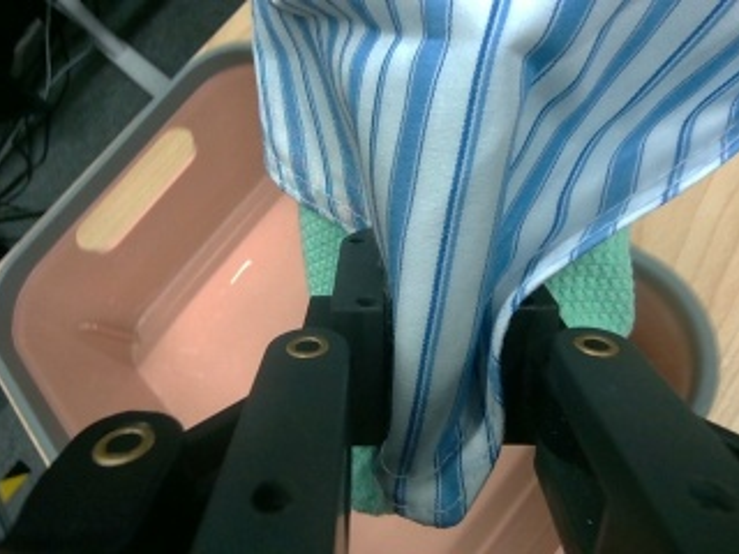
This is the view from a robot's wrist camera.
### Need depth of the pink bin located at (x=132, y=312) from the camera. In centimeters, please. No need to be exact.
Close to 31 cm.

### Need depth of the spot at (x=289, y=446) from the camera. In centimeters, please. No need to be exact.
Close to 6 cm.

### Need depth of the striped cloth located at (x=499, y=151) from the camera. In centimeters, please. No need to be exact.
Close to 7 cm.

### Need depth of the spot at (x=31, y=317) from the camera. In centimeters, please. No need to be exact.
Close to 26 cm.

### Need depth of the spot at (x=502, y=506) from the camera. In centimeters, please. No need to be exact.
Close to 22 cm.

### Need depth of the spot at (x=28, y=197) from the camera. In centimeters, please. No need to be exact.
Close to 148 cm.

